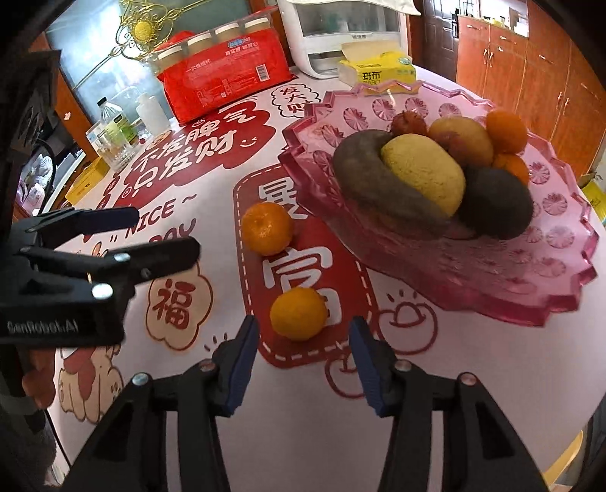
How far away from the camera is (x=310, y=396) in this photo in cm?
12.8

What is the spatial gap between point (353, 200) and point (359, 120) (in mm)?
131

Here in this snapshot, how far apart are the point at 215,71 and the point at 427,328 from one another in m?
0.56

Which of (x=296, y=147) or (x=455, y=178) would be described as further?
(x=296, y=147)

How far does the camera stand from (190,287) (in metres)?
0.19

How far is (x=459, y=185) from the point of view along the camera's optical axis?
0.12 meters

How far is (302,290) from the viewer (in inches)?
5.44

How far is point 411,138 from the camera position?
130mm

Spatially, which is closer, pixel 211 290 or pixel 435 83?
pixel 211 290

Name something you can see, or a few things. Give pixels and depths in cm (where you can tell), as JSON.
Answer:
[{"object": "round worktop", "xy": [303, 416], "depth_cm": 12.1}, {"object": "yellow melon", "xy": [424, 174], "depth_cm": 11.9}, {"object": "dark round fruit", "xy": [496, 204], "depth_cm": 11.6}, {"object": "white appliance", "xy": [341, 38]}, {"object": "yellow tissue box", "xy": [379, 70], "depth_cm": 29.8}, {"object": "dark curved fruit", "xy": [364, 182], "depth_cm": 12.1}]

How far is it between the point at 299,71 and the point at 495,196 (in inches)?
23.68

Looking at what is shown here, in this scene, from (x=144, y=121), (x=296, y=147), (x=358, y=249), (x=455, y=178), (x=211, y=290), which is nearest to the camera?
(x=358, y=249)

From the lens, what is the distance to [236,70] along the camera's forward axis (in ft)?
1.17

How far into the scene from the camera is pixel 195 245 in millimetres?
112

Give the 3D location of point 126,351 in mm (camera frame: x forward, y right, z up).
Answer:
(164, -173, -89)

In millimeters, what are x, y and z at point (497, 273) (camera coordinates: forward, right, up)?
(107, 121, -8)

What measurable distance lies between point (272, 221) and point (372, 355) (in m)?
0.11

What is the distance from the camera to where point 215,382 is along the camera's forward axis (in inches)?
2.74
